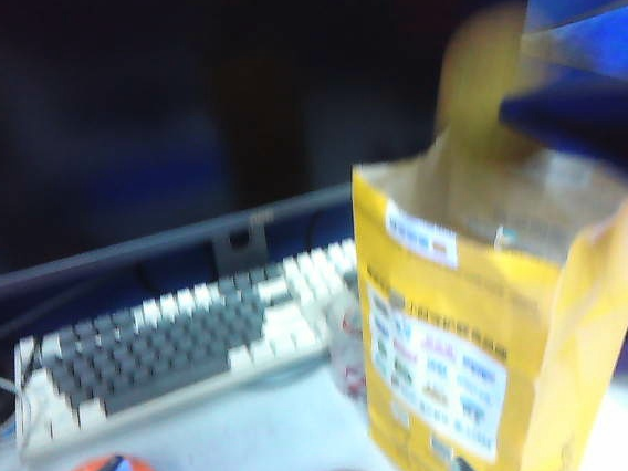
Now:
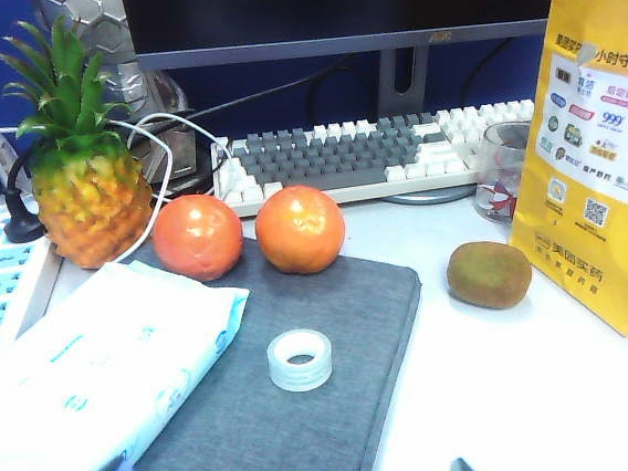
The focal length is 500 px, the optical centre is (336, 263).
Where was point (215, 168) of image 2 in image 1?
[17, 389]
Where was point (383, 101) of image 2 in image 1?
[221, 259]
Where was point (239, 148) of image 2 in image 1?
[49, 352]
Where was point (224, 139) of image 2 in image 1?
[31, 341]
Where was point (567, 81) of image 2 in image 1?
[386, 313]
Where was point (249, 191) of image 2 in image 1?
[59, 421]
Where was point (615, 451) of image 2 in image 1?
out of view
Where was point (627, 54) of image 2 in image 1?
[437, 311]
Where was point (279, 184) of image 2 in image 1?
[97, 401]
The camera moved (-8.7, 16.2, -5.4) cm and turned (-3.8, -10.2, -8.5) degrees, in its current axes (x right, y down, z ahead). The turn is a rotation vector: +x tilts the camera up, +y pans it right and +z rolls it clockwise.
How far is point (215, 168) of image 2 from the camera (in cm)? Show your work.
Same point in image 1: (17, 389)
Lens distortion: small
Without the rotation = (17, 389) rotated by (3.8, 10.2, 8.5) degrees = (122, 307)
Shift in y = 307 − 168 = 139 px
Pixels from centre = 307 − 263 = 44 px
Depth = (focal length × move down − pixels from centre × move ahead) ÷ shift = (500 × 16.2 − 44 × (-5.4)) ÷ 139 = (8100 − (-237.6)) ÷ 139 = 8337.6 ÷ 139 = 60.0 cm
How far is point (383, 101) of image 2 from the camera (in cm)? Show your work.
Same point in image 1: (221, 259)
Lens distortion: small
Without the rotation = (221, 259) rotated by (3.8, 10.2, 8.5) degrees = (316, 216)
Shift in y = 216 − 101 = 115 px
Pixels from centre = 216 − 263 = -47 px
Depth = (focal length × move down − pixels from centre × move ahead) ÷ shift = (500 × 16.2 − (-47) × (-5.4)) ÷ 115 = (8100 − 253.8) ÷ 115 = 7846.2 ÷ 115 = 68.2 cm
